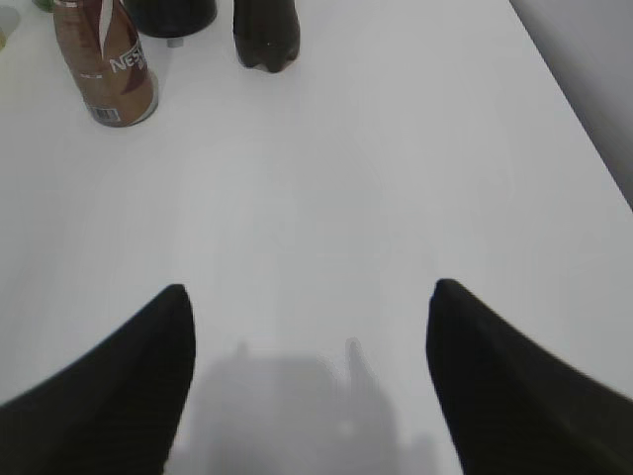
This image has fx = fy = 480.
sideways and up-down fingertip shift to the coffee bottle @ (104, 64) (centimetres; use signs: + is right and up) = [-14.3, 3.0]
remaining TCP advance to the coffee bottle @ (104, 64) (centimetres) = 26.6
